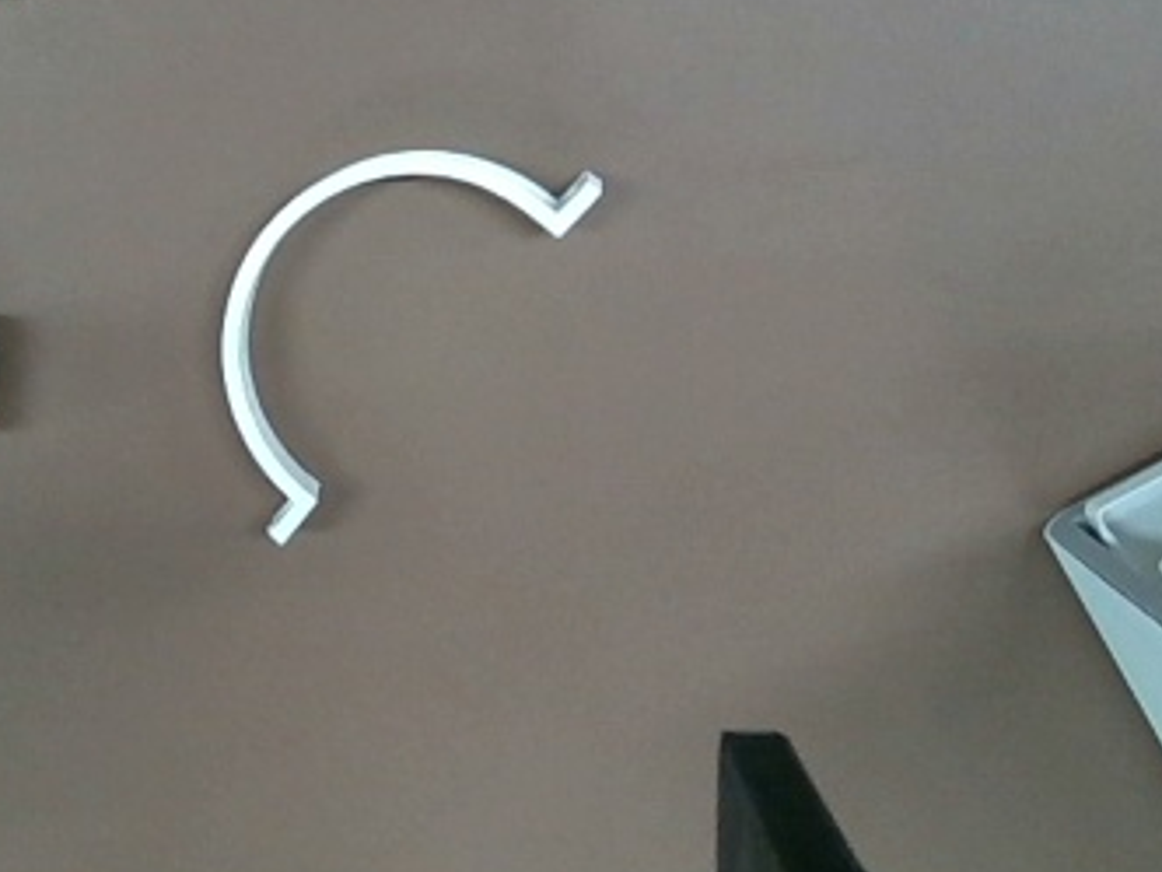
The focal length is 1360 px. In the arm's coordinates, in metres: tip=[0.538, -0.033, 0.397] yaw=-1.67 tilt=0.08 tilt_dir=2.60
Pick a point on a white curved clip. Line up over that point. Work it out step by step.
White curved clip: pixel (551, 211)
Spot straight below the gripper: (420, 244)
Gap right in the picture ≈ 0.053 m
Gap up in the picture ≈ 0.015 m
Picture right, in the arm's axes = (cos(yaw), sin(yaw)) = (cos(-1.67), sin(-1.67)) = (-0.099, -0.995)
Picture up, in the arm's axes = (-sin(yaw), cos(yaw)) = (0.995, -0.099)
Move = gap right · picture right + gap up · picture up = 0.053 · (-0.099, -0.995) + 0.015 · (0.995, -0.099) = (0.010, -0.054) m
Goal = tip + move = (0.538, -0.033) + (0.010, -0.054) = (0.548, -0.087) m
Distance to move = √(0.010² + (-0.054)²) = 0.055 m
Lined up before the move (within 0.02 m)? 0.055 ≥ 0.02, so no
